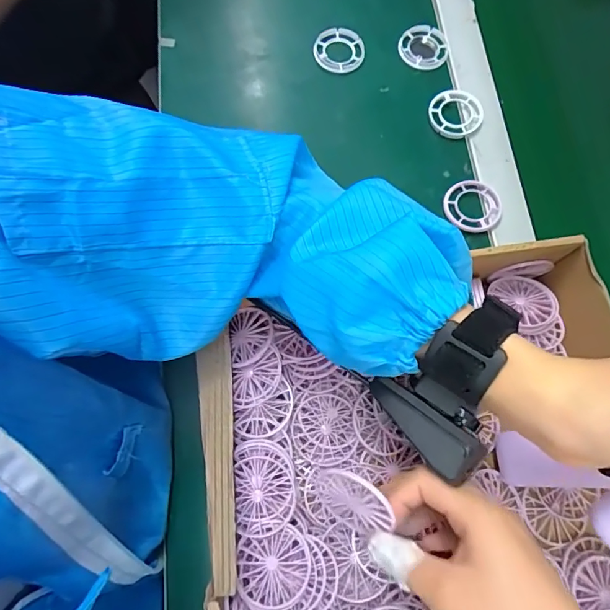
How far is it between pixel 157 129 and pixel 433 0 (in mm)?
427

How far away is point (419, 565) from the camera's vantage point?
22.9cm

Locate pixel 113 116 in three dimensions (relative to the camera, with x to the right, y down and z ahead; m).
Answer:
(-0.102, -0.101, 0.241)

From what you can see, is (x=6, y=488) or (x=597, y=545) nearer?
(x=6, y=488)

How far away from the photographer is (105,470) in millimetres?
278

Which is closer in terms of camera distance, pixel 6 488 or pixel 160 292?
pixel 6 488

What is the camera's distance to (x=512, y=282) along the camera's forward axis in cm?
38.5

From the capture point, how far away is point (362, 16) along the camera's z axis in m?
0.486

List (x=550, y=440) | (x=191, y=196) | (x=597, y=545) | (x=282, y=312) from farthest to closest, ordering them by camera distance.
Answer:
(x=597, y=545) > (x=282, y=312) > (x=191, y=196) > (x=550, y=440)

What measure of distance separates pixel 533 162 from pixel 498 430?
0.994 m

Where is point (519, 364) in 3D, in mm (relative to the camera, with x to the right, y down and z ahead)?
(103, 29, 217)

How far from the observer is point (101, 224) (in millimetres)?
227

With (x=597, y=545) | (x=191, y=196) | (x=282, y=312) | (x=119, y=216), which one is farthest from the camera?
(x=597, y=545)

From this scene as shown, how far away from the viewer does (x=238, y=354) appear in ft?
1.118

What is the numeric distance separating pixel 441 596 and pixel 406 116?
0.413m

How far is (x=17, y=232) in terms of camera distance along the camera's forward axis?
20.3 cm

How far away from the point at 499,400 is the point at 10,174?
0.819ft

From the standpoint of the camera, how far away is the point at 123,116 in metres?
0.242

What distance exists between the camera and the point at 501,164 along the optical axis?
453 millimetres

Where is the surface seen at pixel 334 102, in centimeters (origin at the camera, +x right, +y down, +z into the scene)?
(3.0, -20.8, 46.4)

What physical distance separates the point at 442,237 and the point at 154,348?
180 millimetres

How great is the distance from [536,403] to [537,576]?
0.080 m

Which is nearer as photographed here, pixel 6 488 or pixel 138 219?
pixel 6 488
